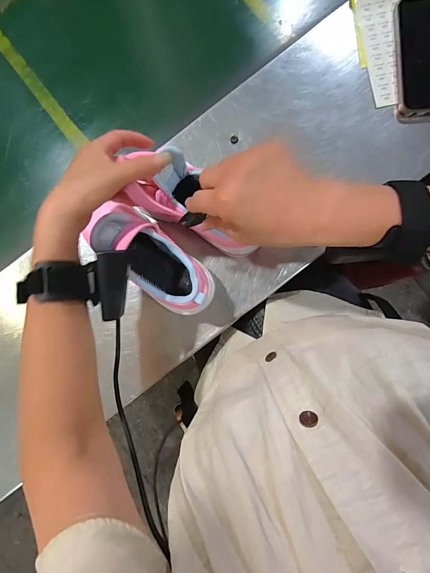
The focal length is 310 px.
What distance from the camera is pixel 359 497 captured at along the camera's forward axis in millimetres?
172

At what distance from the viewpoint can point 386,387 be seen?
21.1 centimetres

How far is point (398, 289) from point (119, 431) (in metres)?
1.099

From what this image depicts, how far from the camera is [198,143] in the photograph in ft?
1.435

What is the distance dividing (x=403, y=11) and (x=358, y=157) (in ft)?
0.679

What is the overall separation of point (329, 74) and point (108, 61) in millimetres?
336

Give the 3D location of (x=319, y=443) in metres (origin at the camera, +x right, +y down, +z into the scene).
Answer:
(0.068, 0.103, 0.207)

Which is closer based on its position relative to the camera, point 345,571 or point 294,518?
point 345,571

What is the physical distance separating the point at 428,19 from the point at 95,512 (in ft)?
2.211

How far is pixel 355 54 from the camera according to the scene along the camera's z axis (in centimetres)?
43.0

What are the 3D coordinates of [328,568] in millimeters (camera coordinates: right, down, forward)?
(55, 139, 158)

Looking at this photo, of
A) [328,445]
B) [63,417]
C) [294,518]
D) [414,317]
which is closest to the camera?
[294,518]

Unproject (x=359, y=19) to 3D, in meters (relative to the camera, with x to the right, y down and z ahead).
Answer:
(0.200, -0.373, 0.425)

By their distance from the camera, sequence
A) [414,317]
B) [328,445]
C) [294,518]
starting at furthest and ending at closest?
[414,317] > [328,445] > [294,518]

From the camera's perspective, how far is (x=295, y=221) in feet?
0.797

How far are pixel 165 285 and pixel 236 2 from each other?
45.1 cm

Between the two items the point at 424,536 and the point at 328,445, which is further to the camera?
the point at 328,445

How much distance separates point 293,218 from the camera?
0.242 m

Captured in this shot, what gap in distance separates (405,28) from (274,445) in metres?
0.550

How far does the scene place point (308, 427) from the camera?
0.220 meters

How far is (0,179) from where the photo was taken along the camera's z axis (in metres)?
0.456

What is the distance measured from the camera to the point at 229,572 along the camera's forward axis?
0.177m

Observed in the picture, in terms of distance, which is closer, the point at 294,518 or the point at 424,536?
the point at 424,536
